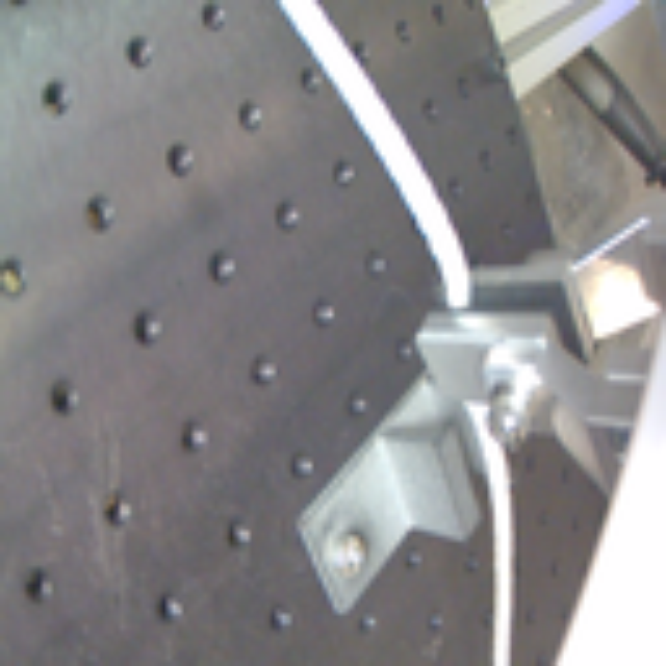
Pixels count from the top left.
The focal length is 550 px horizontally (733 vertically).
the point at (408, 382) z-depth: 185 millimetres.
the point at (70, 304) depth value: 121 millimetres.
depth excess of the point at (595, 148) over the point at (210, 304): 422 millimetres.
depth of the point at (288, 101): 159 millimetres.
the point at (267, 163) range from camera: 154 millimetres.
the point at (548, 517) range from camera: 241 millimetres.
